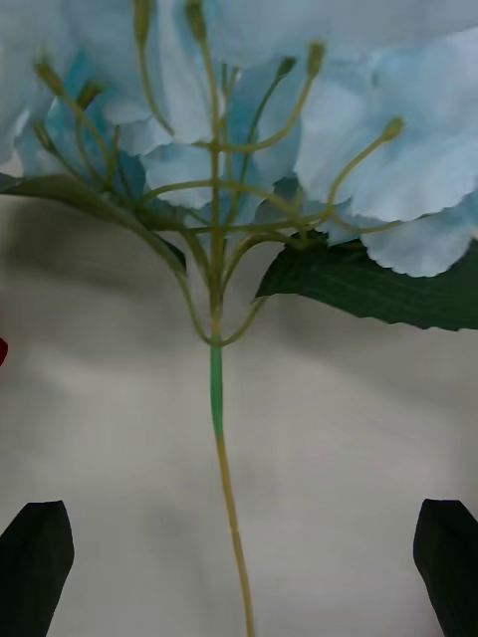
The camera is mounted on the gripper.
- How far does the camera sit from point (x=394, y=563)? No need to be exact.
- Close to 7 inches.
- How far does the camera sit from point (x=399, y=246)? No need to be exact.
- Close to 4 inches.
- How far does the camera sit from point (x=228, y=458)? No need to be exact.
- Close to 7 inches.
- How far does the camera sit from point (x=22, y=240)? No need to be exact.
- Close to 6 inches.
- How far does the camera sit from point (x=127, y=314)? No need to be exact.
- Close to 6 inches.
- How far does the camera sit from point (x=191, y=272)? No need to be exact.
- Close to 6 inches.
